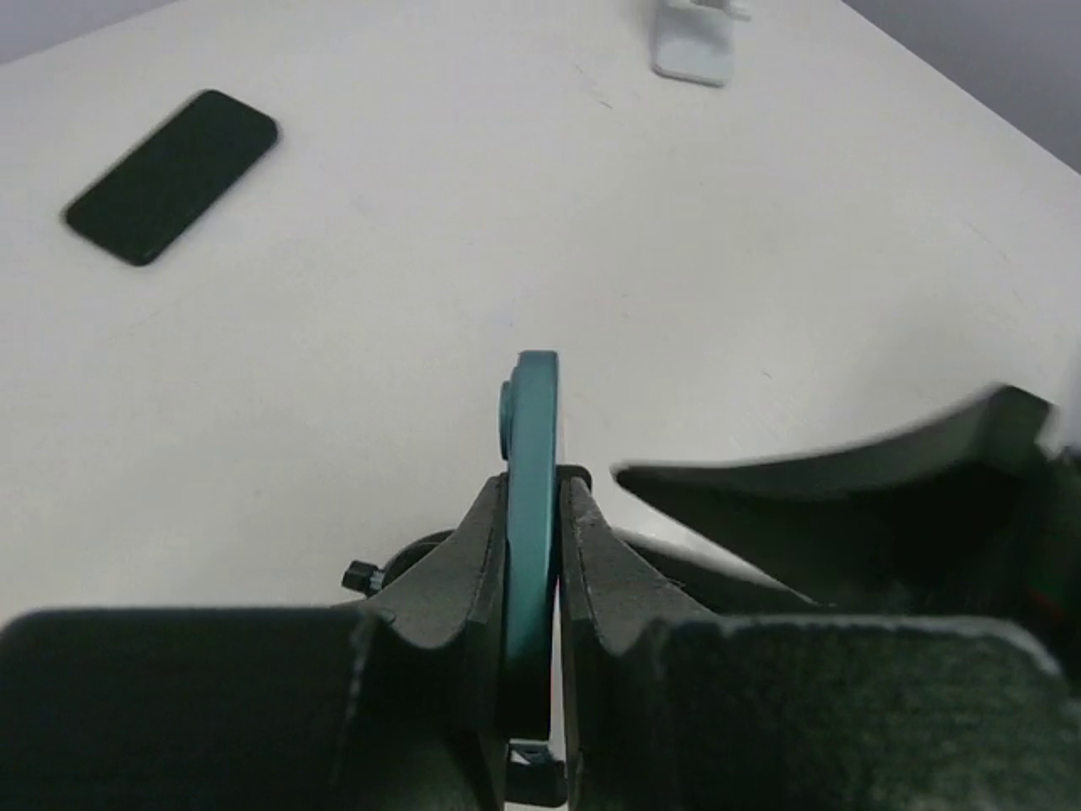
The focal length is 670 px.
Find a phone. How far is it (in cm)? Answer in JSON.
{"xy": [171, 178], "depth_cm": 43.7}
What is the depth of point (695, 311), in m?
0.441
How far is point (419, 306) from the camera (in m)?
0.423
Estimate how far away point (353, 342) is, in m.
0.409
